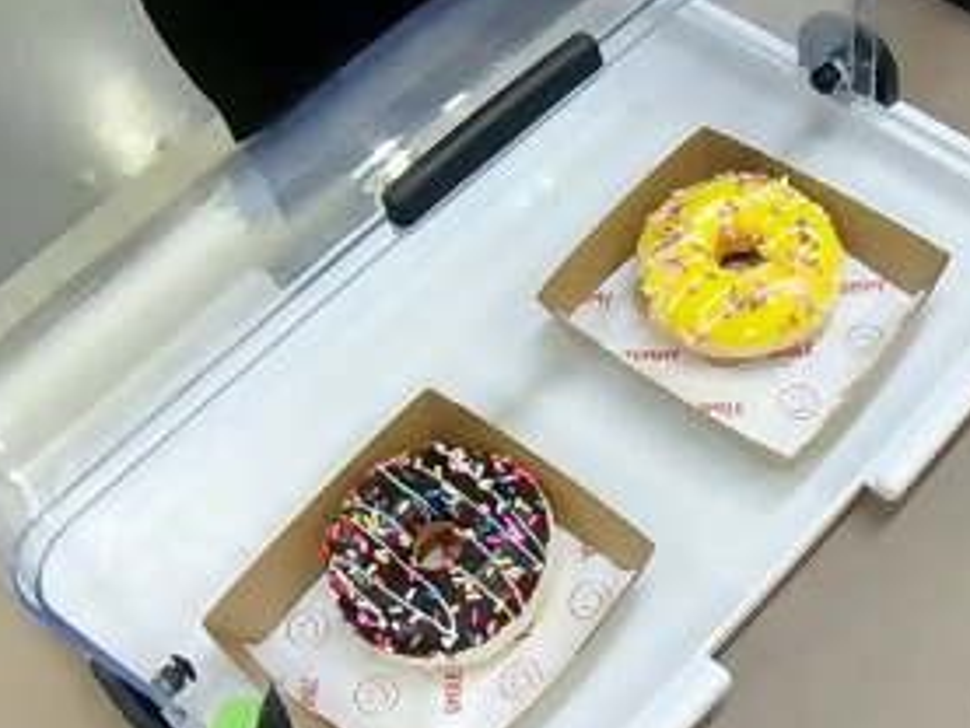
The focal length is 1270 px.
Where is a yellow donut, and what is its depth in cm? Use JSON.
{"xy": [733, 257], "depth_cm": 57.9}
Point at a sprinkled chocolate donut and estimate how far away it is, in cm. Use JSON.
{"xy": [439, 544], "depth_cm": 49.7}
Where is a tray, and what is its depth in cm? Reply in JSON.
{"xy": [204, 484], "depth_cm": 56.8}
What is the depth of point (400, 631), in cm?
48.2
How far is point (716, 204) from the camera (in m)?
0.582
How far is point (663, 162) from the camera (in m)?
0.603
